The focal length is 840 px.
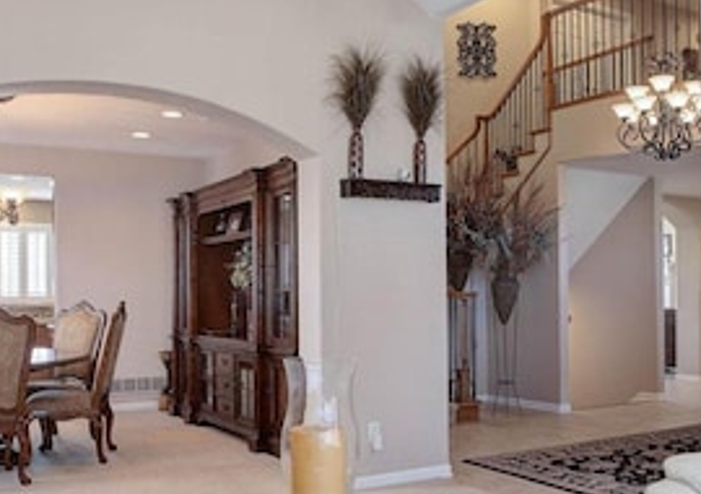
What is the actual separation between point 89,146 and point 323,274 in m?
4.67

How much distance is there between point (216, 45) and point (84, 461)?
3.12m

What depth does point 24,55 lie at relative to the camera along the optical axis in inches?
174

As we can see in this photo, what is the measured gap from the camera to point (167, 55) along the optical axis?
15.5 feet

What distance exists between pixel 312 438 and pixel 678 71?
5.38 metres

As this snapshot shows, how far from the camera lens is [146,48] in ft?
15.4

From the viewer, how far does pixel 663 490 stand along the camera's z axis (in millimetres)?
2413

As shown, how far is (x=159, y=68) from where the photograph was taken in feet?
15.4

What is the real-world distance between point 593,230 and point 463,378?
216cm

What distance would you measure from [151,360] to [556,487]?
5.32 m

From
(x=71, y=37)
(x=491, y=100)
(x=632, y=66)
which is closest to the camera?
(x=71, y=37)

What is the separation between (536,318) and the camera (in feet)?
27.9

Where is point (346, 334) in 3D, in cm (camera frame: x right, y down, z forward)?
(-1, 53, 499)

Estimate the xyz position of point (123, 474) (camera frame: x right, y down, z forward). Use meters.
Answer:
(-1.49, 1.51, 5.54)

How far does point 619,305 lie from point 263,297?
4.28 meters

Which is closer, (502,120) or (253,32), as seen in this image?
(253,32)

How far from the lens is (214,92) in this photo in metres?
4.82

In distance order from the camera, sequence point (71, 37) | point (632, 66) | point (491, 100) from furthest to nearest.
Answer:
point (491, 100) → point (632, 66) → point (71, 37)

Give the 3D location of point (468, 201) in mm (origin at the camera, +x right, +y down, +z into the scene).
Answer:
(1183, -432, 8336)

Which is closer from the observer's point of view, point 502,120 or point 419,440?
point 419,440

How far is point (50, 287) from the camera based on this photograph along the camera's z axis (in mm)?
8771

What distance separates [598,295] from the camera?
876cm

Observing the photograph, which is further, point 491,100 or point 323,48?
point 491,100
